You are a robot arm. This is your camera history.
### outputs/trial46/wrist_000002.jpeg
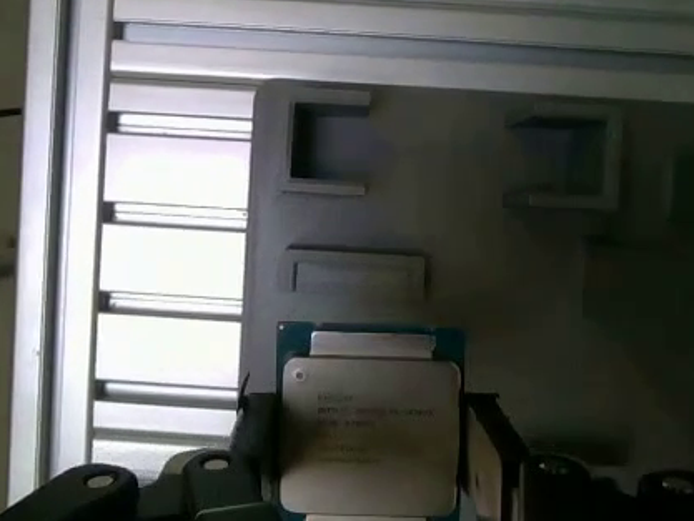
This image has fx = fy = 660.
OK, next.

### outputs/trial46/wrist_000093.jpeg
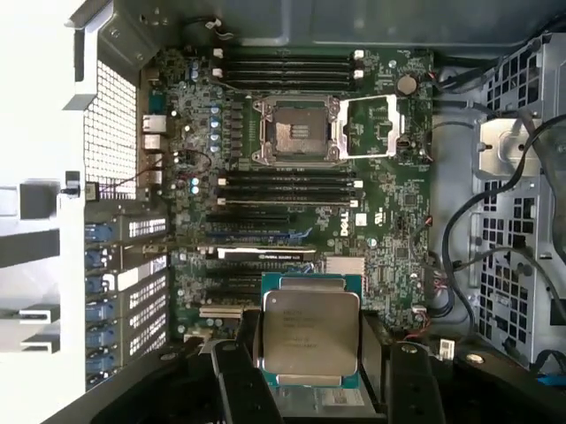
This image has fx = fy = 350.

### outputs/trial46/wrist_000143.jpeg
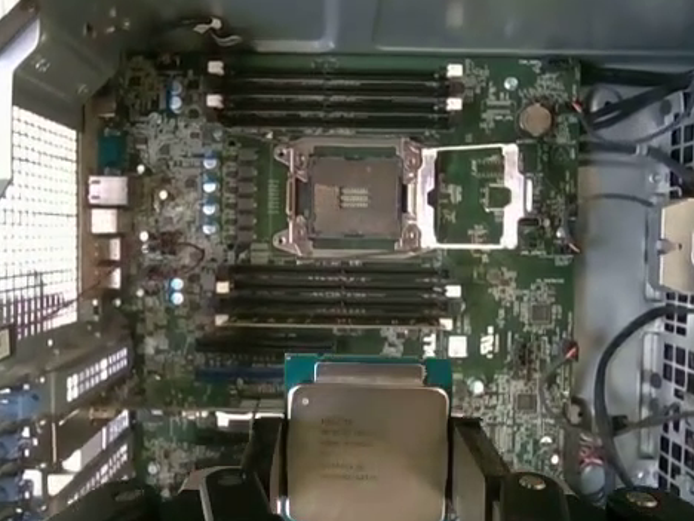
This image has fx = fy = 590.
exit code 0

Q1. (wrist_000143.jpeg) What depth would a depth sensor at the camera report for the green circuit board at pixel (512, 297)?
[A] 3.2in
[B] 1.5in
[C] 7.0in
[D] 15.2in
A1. D

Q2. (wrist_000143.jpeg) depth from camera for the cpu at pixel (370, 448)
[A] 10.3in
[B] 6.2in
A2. B

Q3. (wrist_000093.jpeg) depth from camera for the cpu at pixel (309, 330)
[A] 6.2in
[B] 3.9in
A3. A

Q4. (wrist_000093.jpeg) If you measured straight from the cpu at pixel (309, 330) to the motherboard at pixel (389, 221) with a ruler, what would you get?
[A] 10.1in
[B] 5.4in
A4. A

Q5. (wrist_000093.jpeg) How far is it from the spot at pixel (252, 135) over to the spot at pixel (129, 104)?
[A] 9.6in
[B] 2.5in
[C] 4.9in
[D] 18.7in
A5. C

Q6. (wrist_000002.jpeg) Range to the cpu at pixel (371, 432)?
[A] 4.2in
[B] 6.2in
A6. B

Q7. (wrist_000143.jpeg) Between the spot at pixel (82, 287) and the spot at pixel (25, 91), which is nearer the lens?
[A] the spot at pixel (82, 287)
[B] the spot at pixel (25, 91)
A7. B

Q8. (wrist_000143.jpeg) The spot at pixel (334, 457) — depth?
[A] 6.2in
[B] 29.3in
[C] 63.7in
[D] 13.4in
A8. A

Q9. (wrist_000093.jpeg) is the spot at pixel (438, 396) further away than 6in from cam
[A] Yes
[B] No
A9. B

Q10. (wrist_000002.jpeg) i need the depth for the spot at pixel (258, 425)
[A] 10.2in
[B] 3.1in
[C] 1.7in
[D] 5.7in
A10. D

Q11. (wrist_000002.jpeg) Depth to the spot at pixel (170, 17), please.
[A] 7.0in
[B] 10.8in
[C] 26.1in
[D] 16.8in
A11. B

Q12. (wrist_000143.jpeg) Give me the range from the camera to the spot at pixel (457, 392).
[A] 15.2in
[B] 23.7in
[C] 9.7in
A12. A

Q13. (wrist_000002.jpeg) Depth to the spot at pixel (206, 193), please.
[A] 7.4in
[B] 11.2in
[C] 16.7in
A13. B

